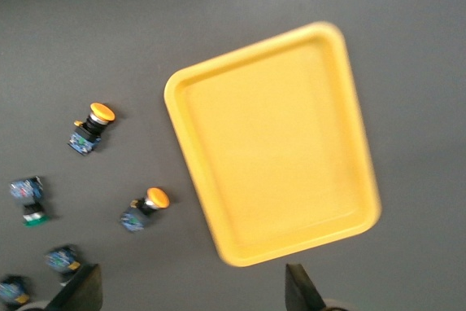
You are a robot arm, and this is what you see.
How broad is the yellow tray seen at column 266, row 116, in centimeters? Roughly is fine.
27cm
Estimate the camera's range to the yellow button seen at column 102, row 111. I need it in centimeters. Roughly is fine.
47cm
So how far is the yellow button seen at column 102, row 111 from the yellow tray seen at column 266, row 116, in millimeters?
252mm
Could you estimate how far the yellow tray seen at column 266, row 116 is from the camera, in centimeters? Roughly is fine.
49cm
